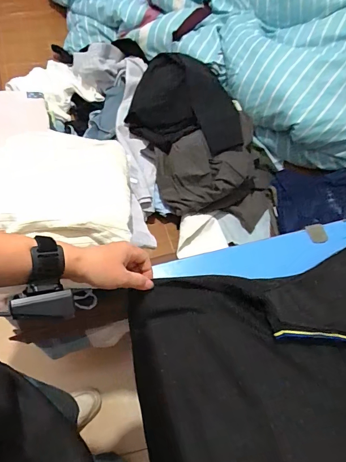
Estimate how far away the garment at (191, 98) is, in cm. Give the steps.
Edge pixels: (125, 118), (239, 118)
Physical size ≈ 31.4 cm
Apparent size = 239 - 125 = 114 px
Focal length ≈ 340 px
Depth = focal length × physical size / apparent size = 340 × 31.4 / 114 = 93.6 cm
